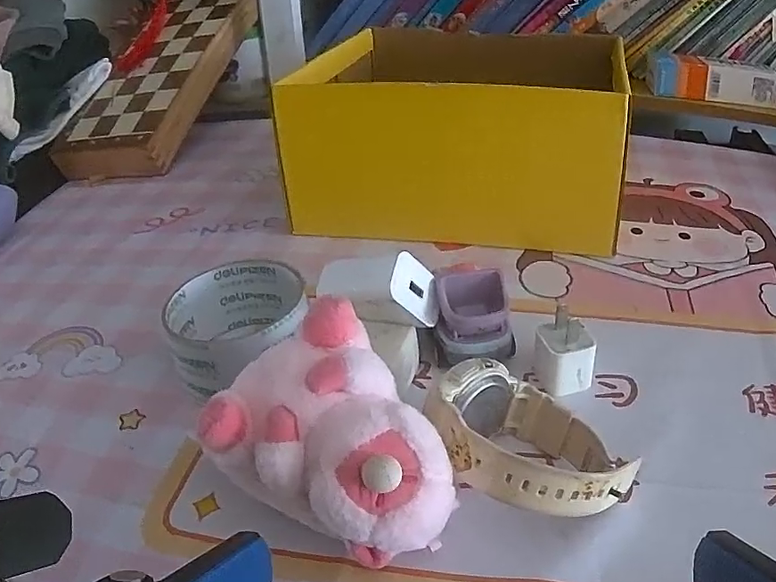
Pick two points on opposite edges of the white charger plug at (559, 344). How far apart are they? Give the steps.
Actual size ≈ 3.0 cm
Edges: (535, 343), (595, 347)
Apparent size = √((595 - 535)² + (347 - 343)²) = 60 px
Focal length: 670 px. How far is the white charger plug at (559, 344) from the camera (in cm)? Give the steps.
Depth = focal length × actual size / apparent size = 670 × 3.0 / 60 = 33.5 cm
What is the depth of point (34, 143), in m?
0.56
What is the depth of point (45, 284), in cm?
44.3
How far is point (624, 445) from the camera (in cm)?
31.6
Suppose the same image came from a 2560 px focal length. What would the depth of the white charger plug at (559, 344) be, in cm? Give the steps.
Depth = focal length × actual size / apparent size = 2560 × 3.0 / 60 = 128.0 cm
